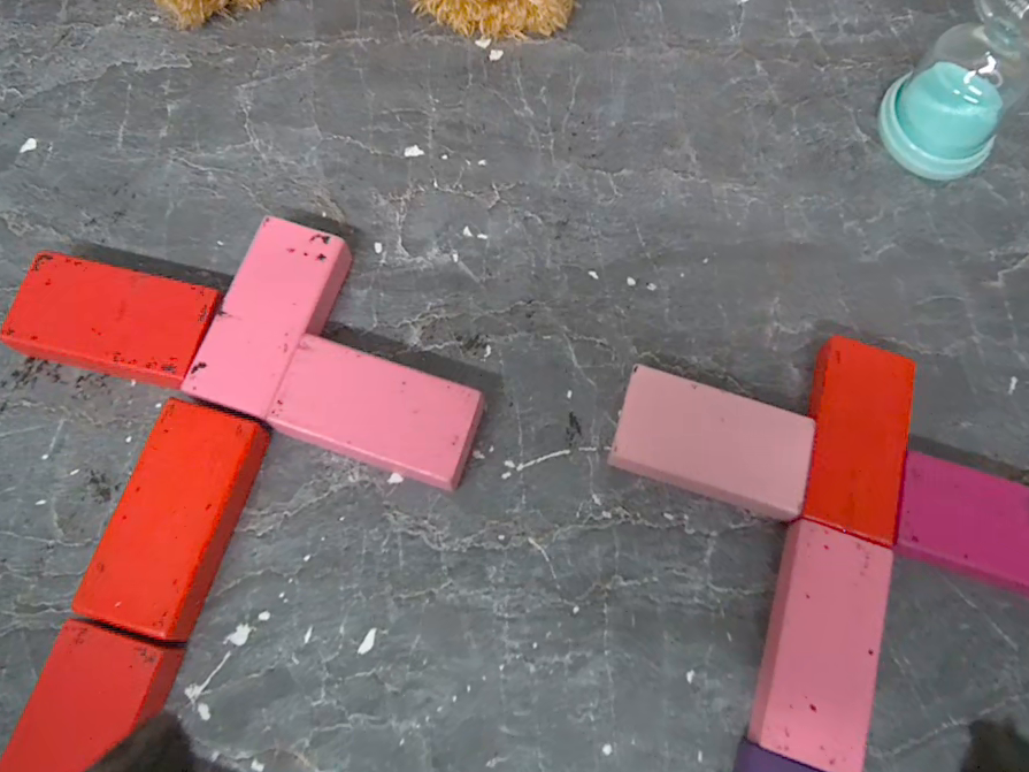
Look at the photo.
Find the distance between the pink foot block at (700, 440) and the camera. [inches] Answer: Approximately 9.5 inches
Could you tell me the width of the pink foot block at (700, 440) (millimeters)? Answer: Approximately 30 millimeters
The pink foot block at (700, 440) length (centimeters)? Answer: Approximately 6.0 centimeters
